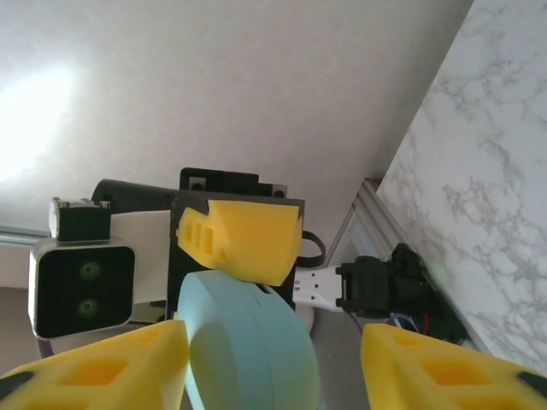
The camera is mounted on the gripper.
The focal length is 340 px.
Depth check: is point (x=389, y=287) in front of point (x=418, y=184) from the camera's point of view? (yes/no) Yes.
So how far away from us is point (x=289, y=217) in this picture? 0.121 meters.
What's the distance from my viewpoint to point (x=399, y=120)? 0.712 meters.
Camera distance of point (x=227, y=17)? 0.553 meters.
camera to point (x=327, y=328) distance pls 0.840 meters.
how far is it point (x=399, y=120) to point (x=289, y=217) 0.673 meters.
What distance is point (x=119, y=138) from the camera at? 0.637 meters.
